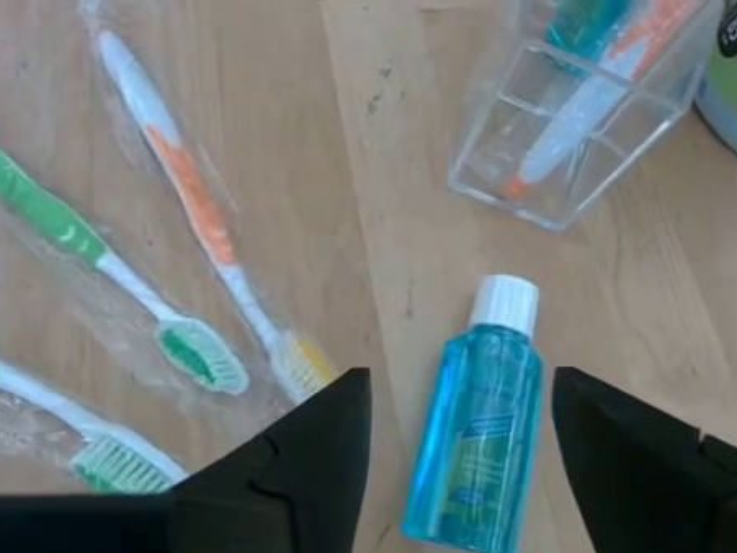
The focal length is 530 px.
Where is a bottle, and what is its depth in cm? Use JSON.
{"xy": [464, 509], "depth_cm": 15.3}
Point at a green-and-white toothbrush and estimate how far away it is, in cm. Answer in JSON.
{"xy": [120, 465], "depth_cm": 14.8}
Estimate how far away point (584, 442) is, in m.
0.090
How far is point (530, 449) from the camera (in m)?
0.167
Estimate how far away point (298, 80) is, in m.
0.220
